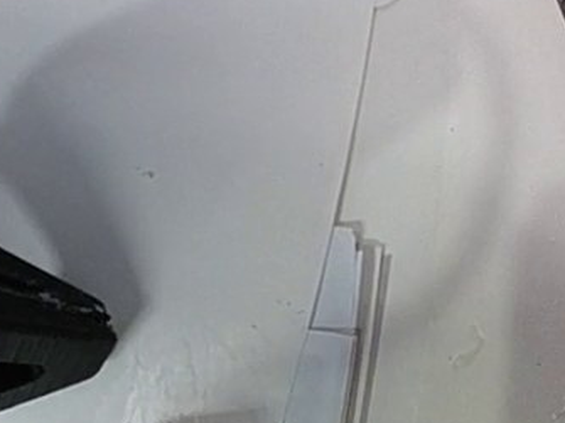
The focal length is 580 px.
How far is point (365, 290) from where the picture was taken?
11.2 cm

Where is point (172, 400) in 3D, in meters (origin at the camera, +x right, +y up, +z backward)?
(-0.022, -0.039, -0.114)

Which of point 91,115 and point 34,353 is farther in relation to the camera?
point 91,115

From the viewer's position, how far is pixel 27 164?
11.5 cm

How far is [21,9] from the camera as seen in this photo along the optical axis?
0.12 meters

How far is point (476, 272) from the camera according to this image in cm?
11.1

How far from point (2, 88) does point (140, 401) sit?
2.98 inches

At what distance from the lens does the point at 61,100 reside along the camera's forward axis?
0.12 metres

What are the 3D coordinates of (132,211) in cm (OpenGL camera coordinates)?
(-3.0, 0.0, -11.4)

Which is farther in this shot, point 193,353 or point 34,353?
point 193,353

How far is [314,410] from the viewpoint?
4.41 inches

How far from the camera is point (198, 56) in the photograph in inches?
4.47

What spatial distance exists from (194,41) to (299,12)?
0.072 ft

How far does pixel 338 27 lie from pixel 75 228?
68 mm

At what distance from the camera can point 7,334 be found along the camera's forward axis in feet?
0.26

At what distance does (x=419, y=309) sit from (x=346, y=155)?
0.108 feet

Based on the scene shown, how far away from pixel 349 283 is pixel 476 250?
0.03 metres

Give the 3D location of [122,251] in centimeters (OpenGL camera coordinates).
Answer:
(-3.3, -0.8, -11.4)

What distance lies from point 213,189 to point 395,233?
37 millimetres

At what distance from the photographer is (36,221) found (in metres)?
0.12
